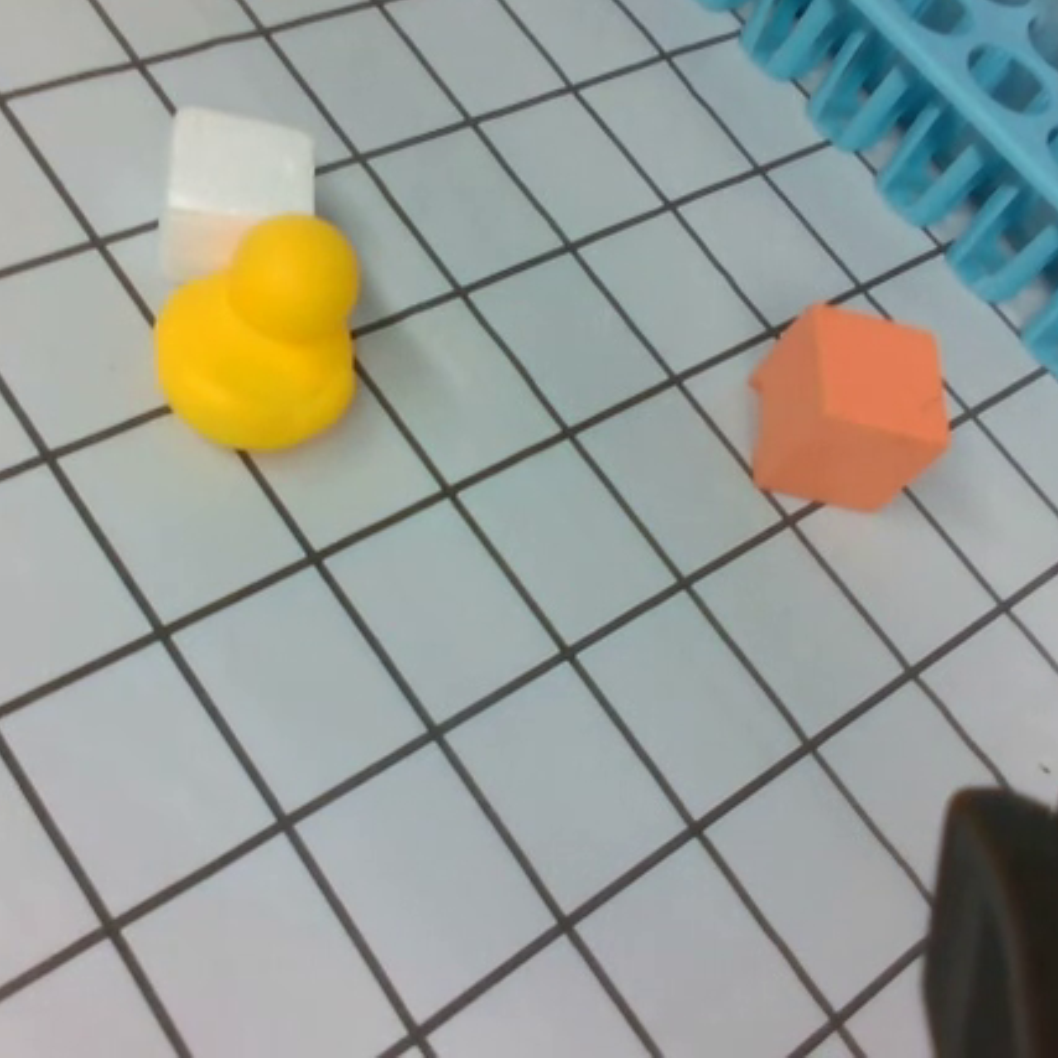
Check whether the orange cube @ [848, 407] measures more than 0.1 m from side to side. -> No.
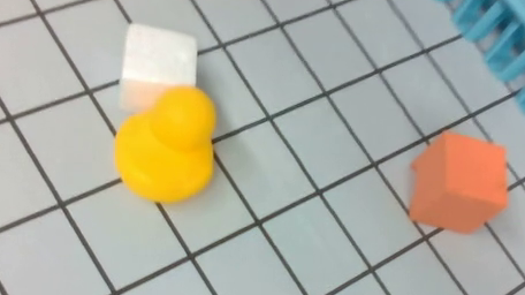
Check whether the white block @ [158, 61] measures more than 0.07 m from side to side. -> No.
